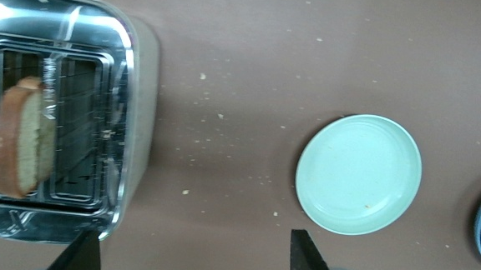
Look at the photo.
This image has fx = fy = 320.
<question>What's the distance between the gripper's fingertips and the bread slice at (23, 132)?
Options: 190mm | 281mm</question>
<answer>190mm</answer>
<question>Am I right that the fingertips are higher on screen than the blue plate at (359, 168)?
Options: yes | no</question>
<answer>no</answer>
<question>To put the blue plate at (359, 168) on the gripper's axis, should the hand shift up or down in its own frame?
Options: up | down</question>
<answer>down</answer>
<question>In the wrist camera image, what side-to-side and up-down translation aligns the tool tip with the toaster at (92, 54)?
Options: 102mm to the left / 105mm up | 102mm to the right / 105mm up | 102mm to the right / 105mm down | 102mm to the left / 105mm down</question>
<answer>102mm to the left / 105mm up</answer>
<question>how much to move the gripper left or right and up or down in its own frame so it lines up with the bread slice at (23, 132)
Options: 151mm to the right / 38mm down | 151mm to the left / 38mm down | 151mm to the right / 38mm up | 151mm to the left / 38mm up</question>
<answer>151mm to the left / 38mm up</answer>
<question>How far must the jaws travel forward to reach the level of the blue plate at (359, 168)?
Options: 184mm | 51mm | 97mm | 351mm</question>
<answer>351mm</answer>
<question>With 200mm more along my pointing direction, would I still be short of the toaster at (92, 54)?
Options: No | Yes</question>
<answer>No</answer>
